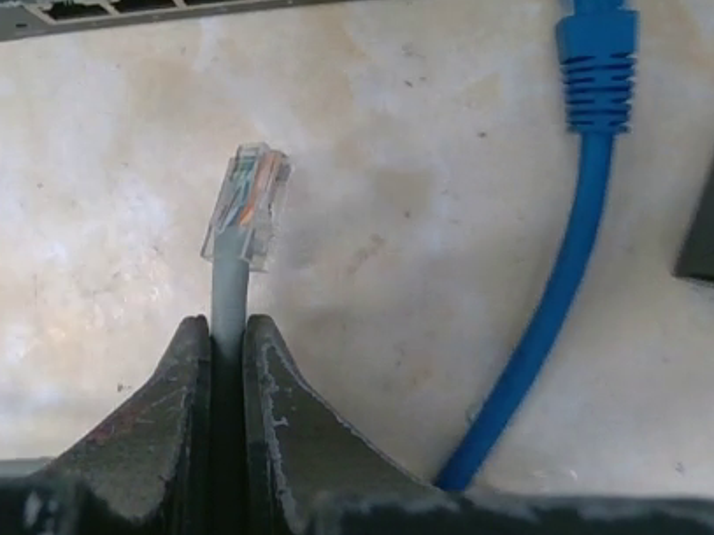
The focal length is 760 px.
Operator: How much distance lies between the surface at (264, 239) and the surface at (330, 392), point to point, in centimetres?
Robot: 4.3 centimetres
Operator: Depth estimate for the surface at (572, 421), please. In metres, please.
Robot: 0.161 metres
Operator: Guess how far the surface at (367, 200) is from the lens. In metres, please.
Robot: 0.161 metres
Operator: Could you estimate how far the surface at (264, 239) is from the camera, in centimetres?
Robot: 13.4 centimetres
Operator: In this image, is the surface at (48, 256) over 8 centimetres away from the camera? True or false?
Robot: true
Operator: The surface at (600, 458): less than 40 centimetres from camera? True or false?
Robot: true
